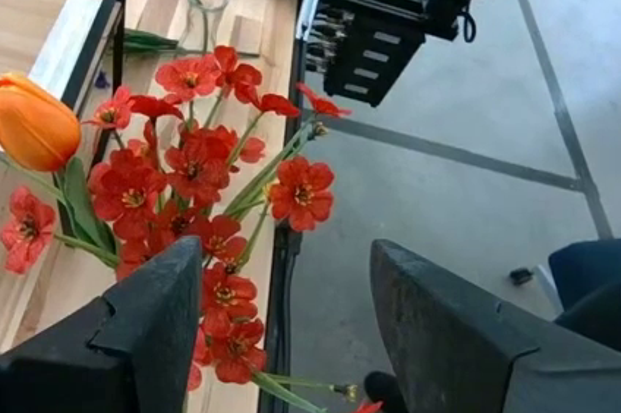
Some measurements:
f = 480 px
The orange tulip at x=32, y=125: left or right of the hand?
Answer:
From what I can see, left.
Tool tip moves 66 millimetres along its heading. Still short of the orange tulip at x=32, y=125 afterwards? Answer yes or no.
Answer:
yes
